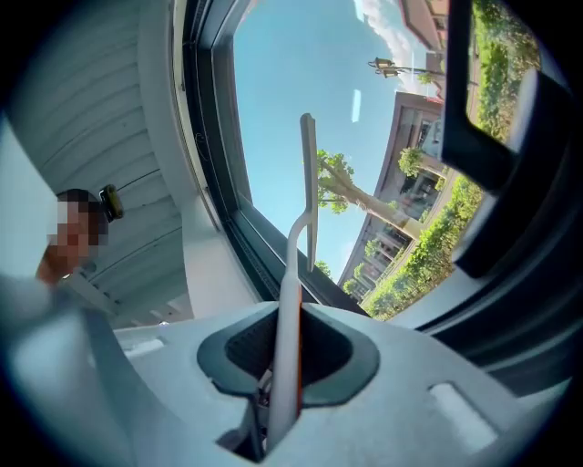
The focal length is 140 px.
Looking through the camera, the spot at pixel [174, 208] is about 119.7 centimetres away.
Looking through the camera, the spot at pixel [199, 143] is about 38.7 centimetres away.
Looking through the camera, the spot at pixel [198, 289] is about 42.3 centimetres away.
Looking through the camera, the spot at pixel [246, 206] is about 74.5 centimetres away.
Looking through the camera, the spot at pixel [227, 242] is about 60.0 centimetres away.
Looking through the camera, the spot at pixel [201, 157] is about 42.6 centimetres away.
